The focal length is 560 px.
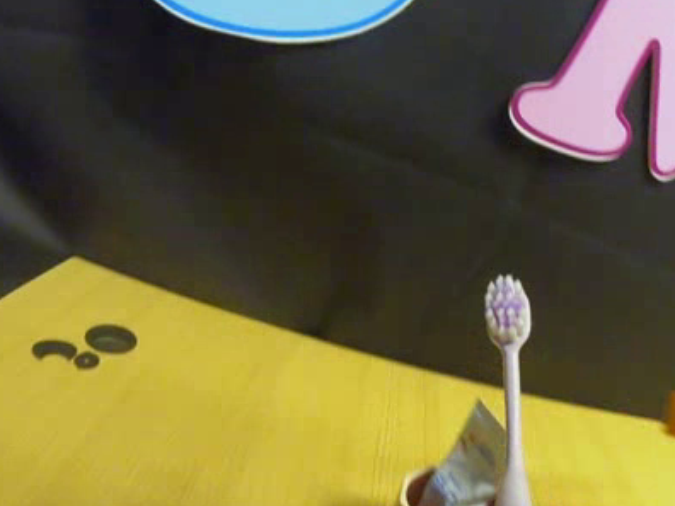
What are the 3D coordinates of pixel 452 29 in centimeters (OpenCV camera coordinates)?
(8.2, -21.0, 41.2)

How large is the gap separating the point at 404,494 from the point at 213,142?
1.214 feet

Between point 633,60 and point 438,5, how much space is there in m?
0.17

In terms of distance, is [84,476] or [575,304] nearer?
[84,476]

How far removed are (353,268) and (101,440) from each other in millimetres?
294

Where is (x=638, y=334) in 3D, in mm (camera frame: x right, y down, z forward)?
(316, 100, 511)

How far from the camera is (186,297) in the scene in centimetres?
59.7

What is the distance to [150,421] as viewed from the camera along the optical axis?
0.41 m

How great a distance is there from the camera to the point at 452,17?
0.41 metres

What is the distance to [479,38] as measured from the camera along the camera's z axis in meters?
0.41

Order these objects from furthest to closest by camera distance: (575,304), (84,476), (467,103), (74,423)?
(575,304) > (467,103) > (74,423) > (84,476)

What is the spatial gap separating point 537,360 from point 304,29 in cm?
44.1

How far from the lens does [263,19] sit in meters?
0.43

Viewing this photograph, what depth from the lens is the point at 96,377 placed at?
442 mm

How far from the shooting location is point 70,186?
53.0cm

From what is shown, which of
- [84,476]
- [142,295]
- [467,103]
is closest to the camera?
[84,476]

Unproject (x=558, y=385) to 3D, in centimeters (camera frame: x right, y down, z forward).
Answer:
(24.1, 17.1, 55.8)

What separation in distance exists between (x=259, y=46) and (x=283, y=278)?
252mm

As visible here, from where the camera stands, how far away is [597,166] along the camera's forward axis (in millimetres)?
439

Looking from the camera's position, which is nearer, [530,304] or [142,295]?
[530,304]

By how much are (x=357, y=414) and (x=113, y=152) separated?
1.209 feet

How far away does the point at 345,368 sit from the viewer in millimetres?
560
